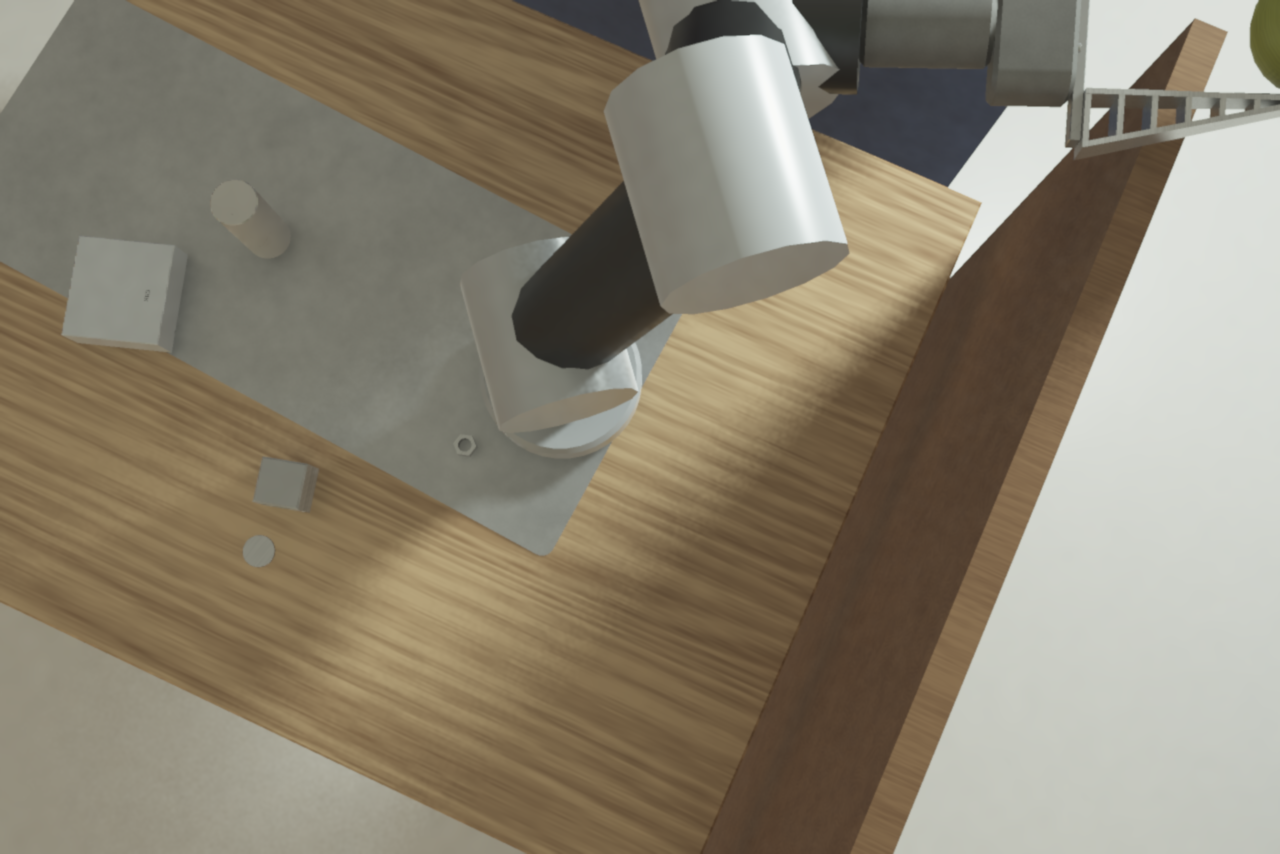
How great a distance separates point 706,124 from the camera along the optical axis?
0.555 metres

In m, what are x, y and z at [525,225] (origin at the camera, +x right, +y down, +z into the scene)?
(-0.094, -0.166, 0.990)

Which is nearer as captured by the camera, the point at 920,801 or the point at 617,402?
the point at 617,402

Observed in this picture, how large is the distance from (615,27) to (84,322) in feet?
2.439

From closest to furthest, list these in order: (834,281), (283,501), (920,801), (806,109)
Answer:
(806,109), (283,501), (834,281), (920,801)

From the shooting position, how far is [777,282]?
612 mm

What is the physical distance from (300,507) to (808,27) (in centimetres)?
53.1

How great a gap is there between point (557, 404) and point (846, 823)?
30.7 centimetres

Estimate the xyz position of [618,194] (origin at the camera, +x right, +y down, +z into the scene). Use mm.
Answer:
(-11, -122, 633)

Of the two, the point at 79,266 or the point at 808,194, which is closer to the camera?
the point at 808,194

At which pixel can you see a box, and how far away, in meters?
[125,294], 0.950 meters

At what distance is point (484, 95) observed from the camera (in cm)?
100.7

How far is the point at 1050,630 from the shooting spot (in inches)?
71.43

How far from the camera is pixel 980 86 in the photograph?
1.200m

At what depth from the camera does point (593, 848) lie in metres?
0.918

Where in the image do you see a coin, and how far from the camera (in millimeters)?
(259,551), 949 millimeters

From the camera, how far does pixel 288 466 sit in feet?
3.034

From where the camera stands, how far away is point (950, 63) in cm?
65.1

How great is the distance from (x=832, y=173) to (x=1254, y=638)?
123.7cm
